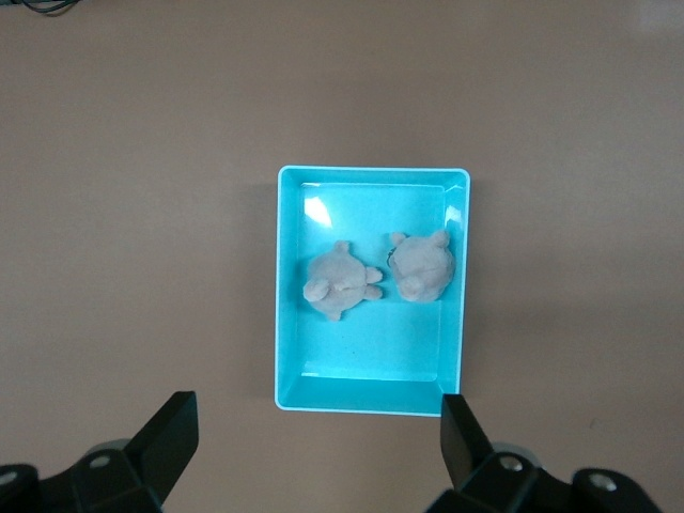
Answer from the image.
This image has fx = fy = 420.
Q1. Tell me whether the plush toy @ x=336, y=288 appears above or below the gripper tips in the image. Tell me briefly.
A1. The plush toy @ x=336, y=288 appears above the gripper tips in the image.

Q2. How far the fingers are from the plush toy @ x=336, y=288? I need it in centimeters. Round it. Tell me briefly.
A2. My estimate: 40 cm.

